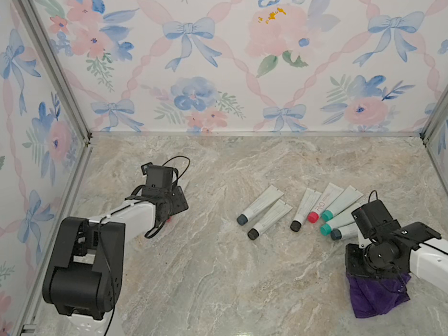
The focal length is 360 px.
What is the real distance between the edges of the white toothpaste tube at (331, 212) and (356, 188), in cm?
12.7
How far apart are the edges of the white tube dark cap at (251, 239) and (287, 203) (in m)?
0.157
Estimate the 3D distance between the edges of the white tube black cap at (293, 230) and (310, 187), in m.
0.159
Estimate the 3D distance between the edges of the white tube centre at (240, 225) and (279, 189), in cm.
17.4
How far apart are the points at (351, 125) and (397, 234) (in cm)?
70.7
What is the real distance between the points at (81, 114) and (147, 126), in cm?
21.9
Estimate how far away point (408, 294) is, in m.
0.882
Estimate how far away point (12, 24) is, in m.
0.884
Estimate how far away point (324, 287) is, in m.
0.898
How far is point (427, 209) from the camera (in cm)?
104.5
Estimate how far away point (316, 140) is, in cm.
122.0
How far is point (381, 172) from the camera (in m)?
1.133
